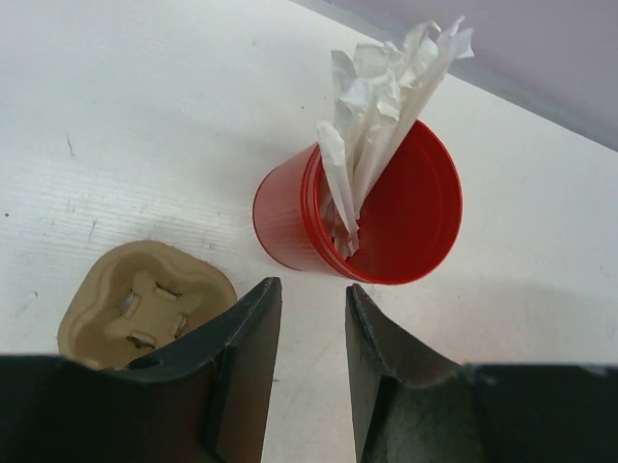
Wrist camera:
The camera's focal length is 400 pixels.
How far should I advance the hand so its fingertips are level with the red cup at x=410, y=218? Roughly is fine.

127 millimeters

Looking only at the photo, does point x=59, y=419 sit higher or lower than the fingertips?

lower

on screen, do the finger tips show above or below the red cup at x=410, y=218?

below

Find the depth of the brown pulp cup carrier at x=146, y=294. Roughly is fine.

312 millimeters

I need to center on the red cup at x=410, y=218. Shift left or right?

right

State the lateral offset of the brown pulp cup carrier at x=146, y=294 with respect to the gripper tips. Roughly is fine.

left by 135 millimeters

